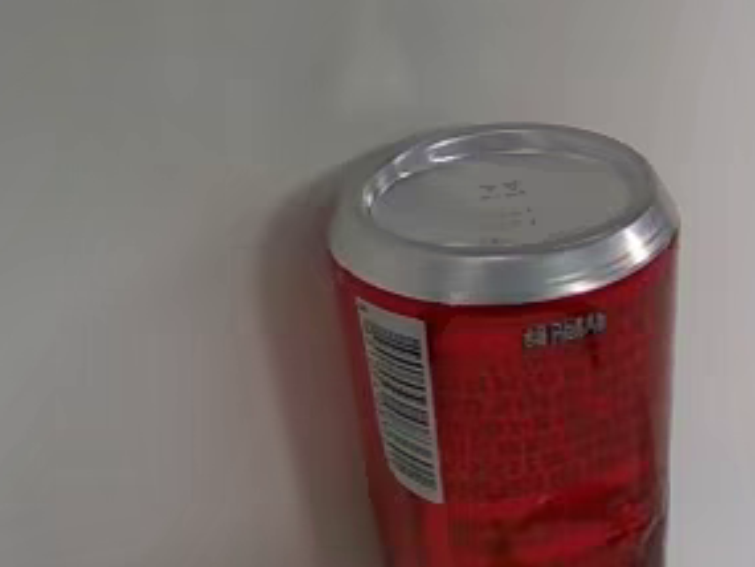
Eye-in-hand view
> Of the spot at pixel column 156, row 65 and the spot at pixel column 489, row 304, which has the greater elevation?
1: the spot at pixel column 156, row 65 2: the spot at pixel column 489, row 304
2
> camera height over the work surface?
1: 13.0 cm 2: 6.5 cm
1
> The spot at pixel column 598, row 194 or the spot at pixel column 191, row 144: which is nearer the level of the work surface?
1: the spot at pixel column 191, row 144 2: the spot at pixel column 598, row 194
1
